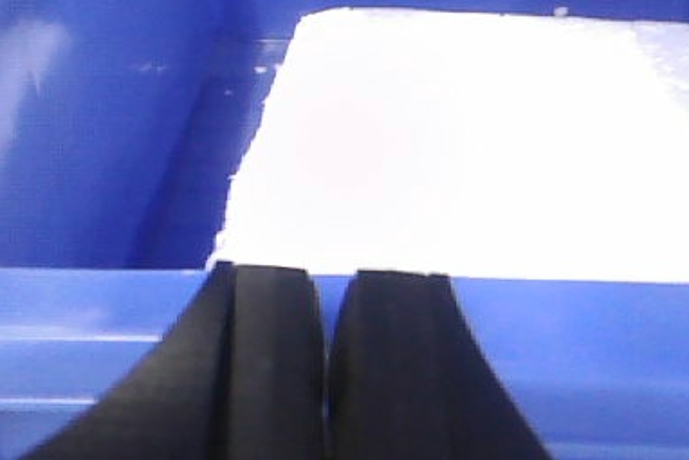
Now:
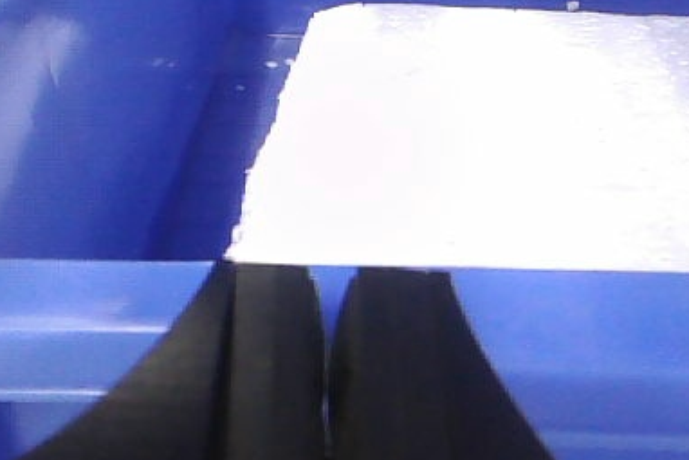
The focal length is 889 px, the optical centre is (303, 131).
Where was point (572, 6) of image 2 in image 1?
[560, 11]
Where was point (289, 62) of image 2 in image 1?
[276, 66]
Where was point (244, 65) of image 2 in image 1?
[233, 70]
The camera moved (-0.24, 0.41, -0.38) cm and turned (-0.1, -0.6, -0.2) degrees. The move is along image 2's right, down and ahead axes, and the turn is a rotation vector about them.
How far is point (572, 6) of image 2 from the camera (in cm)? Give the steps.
Match in image 1: (560, 11)
Lens distortion: small
Without the rotation = (560, 11) rotated by (0.1, 0.6, 0.2) degrees = (571, 10)
Parallax in y = 10 − 6 = 4 px, too small to triangulate
Depth by eye ≈ 58.1 cm
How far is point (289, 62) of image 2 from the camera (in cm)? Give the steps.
Match in image 1: (276, 66)
Lens distortion: small
Without the rotation = (276, 66) rotated by (0.1, 0.6, 0.2) degrees = (286, 64)
Parallax in x = 286 − 289 = -3 px, too small to triangulate
Depth by eye ≈ 56.9 cm
